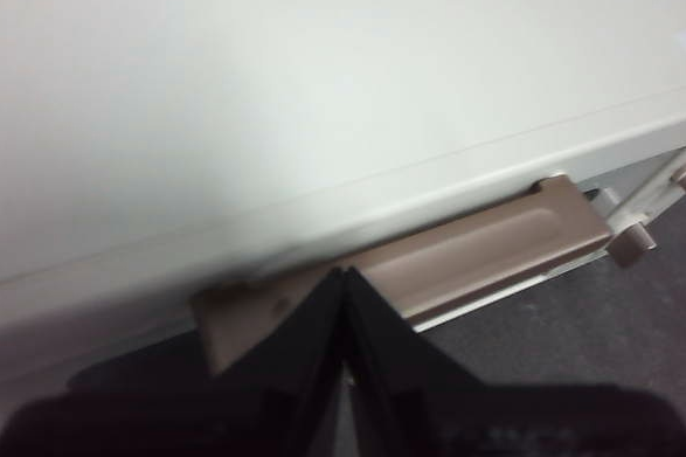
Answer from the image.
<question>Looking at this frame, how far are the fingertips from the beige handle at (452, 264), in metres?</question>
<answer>0.051 m</answer>
